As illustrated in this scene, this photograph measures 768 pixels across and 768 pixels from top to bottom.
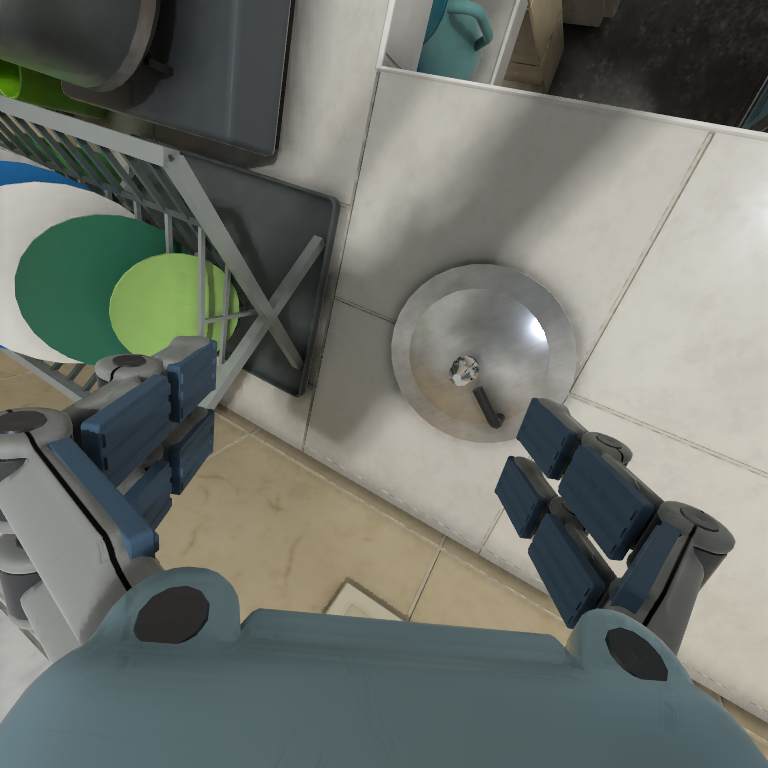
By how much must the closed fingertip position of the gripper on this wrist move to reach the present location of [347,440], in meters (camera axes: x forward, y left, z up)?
(0.390, 0.048, -0.066)

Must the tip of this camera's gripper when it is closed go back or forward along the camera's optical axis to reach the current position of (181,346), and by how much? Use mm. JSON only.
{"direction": "back", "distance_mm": 31}

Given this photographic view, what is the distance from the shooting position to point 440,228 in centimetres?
39.1

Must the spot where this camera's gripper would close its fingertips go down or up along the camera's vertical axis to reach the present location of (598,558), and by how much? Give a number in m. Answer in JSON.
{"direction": "down", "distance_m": 0.037}

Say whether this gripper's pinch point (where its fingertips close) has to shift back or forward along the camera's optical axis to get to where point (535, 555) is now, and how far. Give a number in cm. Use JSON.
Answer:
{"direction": "back", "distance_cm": 2.1}

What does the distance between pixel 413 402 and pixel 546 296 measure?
18.9cm

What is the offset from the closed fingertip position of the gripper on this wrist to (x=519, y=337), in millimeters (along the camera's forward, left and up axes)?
(221, -141, 62)

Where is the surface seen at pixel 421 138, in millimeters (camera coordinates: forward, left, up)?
(372, -38, 248)

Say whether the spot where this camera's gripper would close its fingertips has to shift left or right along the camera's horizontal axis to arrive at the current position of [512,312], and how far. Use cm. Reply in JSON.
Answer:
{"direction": "right", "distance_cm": 13.3}

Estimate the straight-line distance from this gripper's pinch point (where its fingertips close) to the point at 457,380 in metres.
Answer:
0.21

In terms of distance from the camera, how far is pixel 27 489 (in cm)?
6.2

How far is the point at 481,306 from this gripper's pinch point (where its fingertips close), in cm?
27.0

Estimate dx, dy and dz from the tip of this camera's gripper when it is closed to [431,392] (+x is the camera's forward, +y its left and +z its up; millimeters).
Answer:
(286, -61, 6)

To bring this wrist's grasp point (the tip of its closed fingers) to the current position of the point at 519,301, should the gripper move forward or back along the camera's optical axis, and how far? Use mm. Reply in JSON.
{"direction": "forward", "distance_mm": 217}

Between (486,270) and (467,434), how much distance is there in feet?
0.61

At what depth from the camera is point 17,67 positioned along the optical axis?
1.603 ft

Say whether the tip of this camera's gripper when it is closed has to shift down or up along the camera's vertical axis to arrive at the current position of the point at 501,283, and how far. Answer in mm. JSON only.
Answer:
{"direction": "up", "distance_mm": 116}

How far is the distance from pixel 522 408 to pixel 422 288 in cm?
16.9

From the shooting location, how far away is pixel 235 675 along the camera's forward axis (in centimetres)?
3.8

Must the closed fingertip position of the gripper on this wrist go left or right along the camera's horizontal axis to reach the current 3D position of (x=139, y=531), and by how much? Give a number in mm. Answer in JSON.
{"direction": "left", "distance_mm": 31}
